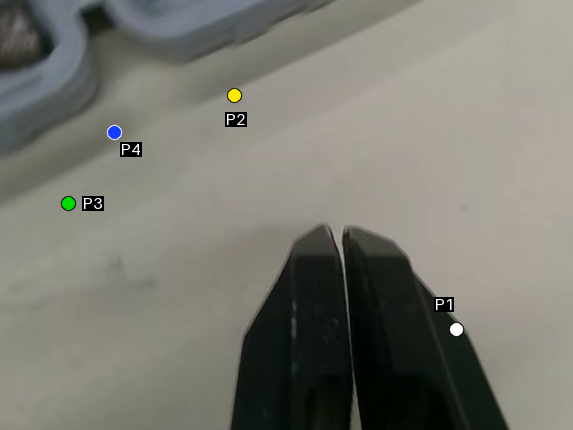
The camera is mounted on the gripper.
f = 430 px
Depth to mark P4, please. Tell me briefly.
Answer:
It's about 12.3 cm away.
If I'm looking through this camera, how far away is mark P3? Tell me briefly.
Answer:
Its depth is about 12.0 cm.
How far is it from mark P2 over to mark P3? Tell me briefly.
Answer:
5.6 cm
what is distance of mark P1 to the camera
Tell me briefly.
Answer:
It's roughly 6.6 cm from the lens.
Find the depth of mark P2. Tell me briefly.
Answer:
That's 12.7 cm.
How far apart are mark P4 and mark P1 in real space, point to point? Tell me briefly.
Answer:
Best guess: 10.3 cm.
